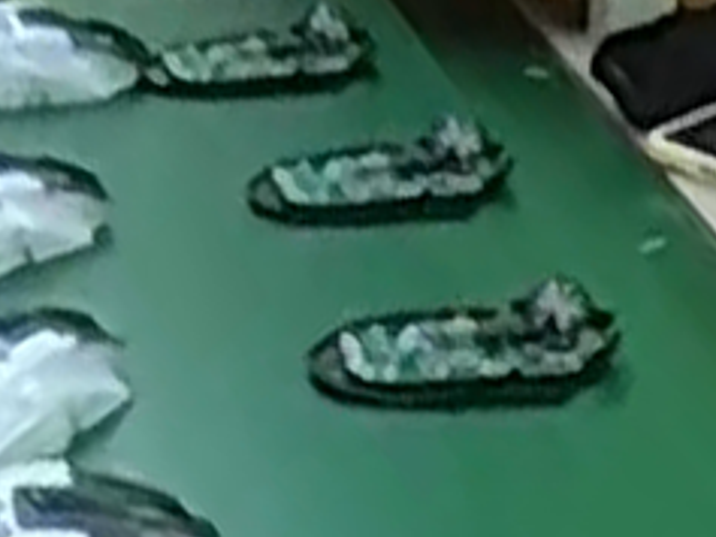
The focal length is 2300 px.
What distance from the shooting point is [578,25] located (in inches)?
47.72

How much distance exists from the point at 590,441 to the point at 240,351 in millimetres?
154

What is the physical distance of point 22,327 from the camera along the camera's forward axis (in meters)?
0.867

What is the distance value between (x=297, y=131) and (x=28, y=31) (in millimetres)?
152

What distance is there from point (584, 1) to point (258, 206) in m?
0.274

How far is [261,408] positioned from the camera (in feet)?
2.869

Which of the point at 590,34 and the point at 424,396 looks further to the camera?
the point at 590,34

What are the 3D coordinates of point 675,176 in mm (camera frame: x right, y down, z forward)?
(146, -42, 1055)

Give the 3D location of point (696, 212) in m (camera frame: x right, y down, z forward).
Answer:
(0.151, -0.025, 1.019)

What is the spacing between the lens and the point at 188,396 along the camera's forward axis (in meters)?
0.877

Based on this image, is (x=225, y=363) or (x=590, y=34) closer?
(x=225, y=363)

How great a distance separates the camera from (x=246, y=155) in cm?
109.9

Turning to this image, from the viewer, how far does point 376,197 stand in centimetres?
104.2

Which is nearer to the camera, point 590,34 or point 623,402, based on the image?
point 623,402

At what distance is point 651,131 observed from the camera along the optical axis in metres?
1.122

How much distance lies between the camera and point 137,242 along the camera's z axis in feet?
3.316

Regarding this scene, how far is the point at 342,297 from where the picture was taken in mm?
975

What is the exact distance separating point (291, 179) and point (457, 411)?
20.5 cm

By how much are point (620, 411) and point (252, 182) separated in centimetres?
25.9

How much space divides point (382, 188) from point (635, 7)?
0.664 ft

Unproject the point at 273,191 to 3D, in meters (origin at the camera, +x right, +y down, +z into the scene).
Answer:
(-0.038, -0.035, 1.043)
